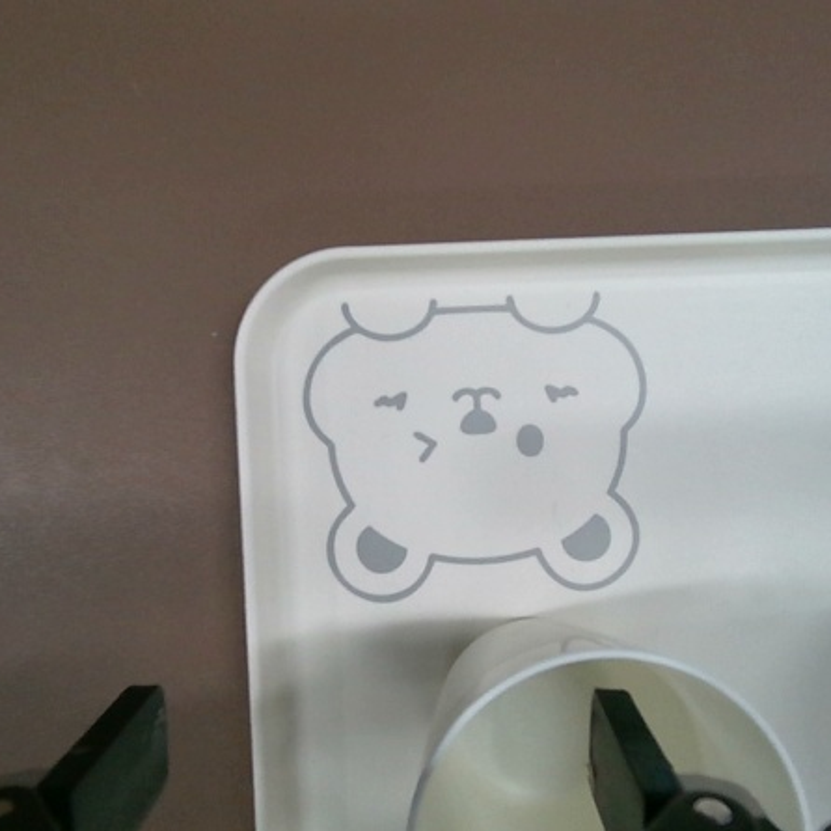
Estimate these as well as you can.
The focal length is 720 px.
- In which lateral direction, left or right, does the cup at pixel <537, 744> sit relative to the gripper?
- right
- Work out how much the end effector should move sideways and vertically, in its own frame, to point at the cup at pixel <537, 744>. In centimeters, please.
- 4.5 cm right, then 2.9 cm down
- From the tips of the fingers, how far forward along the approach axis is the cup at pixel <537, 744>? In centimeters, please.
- around 5.0 cm
